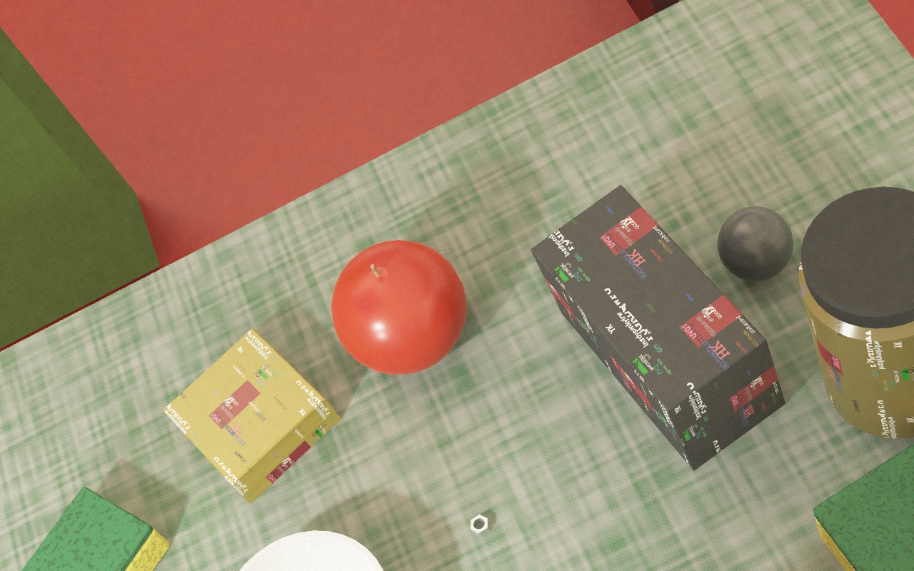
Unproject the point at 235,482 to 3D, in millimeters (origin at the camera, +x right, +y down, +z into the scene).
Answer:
(-128, 114, 955)

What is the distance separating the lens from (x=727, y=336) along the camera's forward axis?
85.5cm

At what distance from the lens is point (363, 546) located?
89.6 centimetres

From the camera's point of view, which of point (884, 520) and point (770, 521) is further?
point (770, 521)

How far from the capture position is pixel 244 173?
2.13 m

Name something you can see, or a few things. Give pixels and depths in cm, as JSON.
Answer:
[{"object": "nut", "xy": [476, 522], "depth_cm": 92.4}, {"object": "ball", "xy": [755, 243], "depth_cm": 92.0}]

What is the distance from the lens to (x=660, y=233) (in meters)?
0.90

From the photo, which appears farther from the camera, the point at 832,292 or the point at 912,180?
the point at 912,180

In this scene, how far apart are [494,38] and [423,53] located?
0.10m

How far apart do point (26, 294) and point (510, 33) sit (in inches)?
27.23

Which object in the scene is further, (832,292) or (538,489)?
(538,489)

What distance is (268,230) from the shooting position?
1.08 meters

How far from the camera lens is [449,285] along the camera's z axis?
0.95 meters

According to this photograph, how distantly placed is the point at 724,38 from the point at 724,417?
28.6 cm

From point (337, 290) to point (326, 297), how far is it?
81 mm

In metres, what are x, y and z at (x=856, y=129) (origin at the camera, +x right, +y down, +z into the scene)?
(0.238, -0.093, 0.986)

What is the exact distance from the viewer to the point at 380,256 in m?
0.95

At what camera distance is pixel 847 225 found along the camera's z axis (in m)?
0.80
